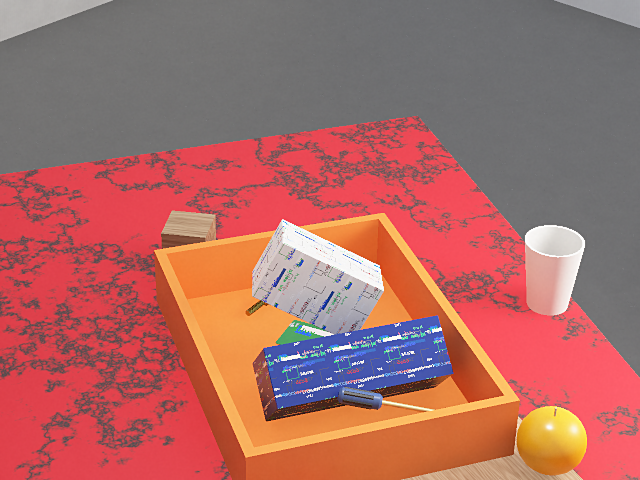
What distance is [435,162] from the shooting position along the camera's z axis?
2081mm

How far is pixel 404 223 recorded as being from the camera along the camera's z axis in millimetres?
1934

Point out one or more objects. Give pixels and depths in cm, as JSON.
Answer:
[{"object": "screwdriver", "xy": [370, 400], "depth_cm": 150.8}, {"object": "cup", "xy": [551, 267], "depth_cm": 170.7}]

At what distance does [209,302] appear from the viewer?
5.775ft

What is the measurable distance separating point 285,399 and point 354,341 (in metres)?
0.10

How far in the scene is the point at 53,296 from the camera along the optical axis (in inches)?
69.76

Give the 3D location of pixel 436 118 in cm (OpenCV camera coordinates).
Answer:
(34.0, -35.5, 413.7)

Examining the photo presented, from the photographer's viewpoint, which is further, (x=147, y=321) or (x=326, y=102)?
(x=326, y=102)

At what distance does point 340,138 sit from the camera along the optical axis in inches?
84.21

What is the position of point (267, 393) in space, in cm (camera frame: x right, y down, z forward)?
(-5.7, 16.6, 153.7)

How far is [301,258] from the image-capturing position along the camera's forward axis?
1565 millimetres

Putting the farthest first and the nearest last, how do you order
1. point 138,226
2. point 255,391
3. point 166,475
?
point 138,226
point 255,391
point 166,475

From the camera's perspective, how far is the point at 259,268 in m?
1.61

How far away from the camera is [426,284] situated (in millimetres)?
1673

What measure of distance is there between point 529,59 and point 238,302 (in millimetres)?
2910

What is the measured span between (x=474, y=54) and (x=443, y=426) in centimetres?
316.4

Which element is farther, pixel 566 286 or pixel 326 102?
pixel 326 102

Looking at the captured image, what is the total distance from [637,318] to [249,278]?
1.73 meters
